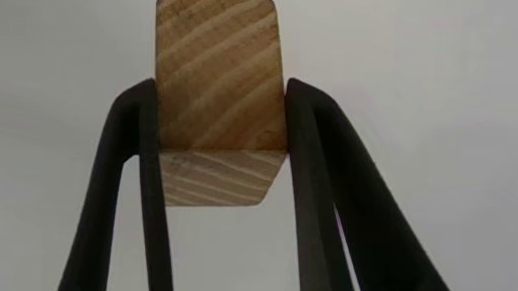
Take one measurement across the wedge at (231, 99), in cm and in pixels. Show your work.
Physical size ≈ 2.4 cm
Opposite edges: (158, 102), (283, 97)
Size in pixels = sqrt((283 - 158)^2 + (102 - 97)^2) = 125 px
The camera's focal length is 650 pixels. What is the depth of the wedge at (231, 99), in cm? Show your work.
Depth = focal length * physical size / size in pixels = 650 * 2.4 / 125 = 12.5 cm
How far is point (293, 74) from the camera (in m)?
0.298
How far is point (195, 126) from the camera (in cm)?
12.4
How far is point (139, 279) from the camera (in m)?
0.318
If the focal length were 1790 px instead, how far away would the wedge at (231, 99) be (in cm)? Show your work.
Depth = focal length * physical size / size in pixels = 1790 * 2.4 / 125 = 34.4 cm
